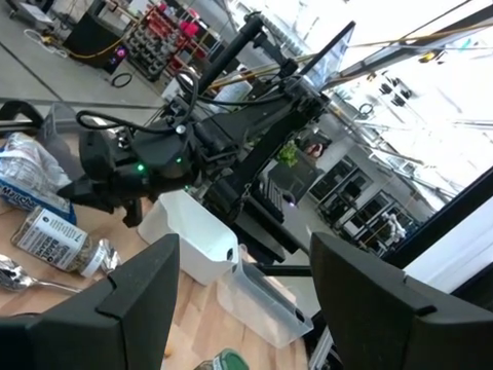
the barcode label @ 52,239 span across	62 millimeters.
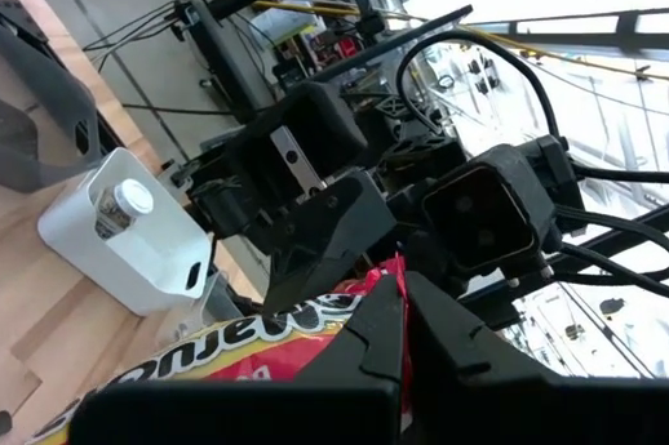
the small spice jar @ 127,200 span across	63 millimeters.
